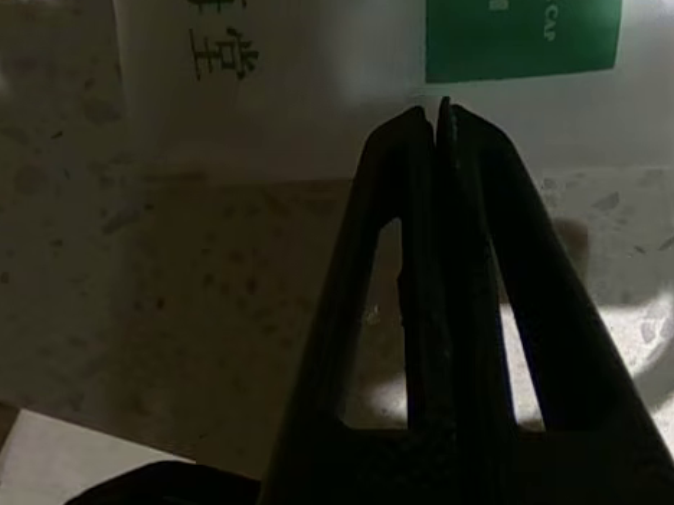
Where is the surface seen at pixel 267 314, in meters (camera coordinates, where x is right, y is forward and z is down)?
(-0.013, 0.168, 0.011)

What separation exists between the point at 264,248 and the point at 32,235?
3.9cm

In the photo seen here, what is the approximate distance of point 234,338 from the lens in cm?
17.2

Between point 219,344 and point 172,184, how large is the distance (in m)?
0.03

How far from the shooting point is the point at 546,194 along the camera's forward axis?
15.6 cm

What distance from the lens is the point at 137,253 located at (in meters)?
0.16

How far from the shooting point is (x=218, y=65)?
13.5 centimetres

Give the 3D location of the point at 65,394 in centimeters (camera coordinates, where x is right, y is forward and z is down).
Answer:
(-5.1, 17.9, 2.6)

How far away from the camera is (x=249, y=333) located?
17.1cm

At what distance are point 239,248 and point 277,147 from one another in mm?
24

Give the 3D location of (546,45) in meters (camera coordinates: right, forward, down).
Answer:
(0.031, 0.137, -0.031)

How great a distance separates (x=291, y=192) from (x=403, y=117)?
0.03m

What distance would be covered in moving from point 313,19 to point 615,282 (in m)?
0.07

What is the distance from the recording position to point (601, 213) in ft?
0.52

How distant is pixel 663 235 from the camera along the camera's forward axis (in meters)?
0.16

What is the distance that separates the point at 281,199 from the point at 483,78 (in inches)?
1.56

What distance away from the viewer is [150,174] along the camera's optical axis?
15.4 cm

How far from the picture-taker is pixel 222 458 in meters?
0.19
